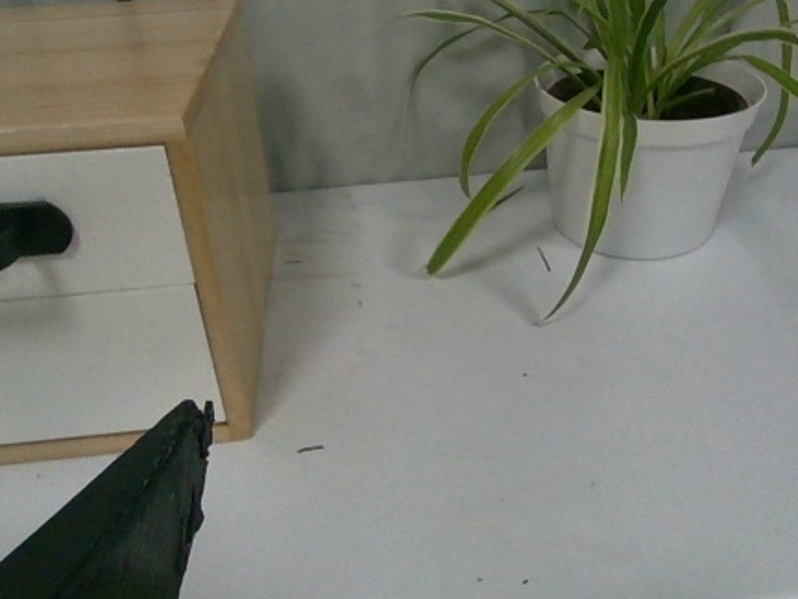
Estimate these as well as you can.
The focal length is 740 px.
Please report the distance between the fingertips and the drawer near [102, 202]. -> Approximately 0.301 m.
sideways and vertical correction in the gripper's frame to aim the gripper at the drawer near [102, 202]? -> Left: 0.159 m and down: 0.092 m.
